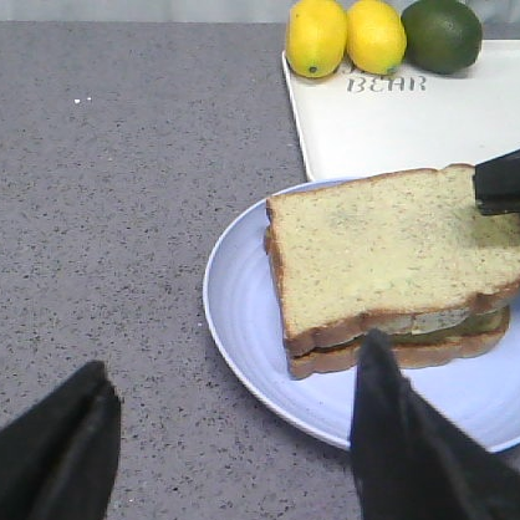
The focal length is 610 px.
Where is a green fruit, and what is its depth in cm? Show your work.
Location: (443, 30)
Opposite edges: (407, 37), (482, 37)
Span in the image = 482 − 407 = 75 px
Real span ≈ 7.0 cm
Distance = focal length × real span / span in the image = 610 × 7.0 / 75 = 56.9 cm
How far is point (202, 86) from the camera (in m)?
0.608
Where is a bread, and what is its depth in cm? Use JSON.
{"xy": [393, 254], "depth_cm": 34.7}
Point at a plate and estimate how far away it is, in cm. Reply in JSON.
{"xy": [504, 394], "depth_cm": 34.7}
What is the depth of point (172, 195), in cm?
48.1
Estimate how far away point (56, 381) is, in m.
0.353
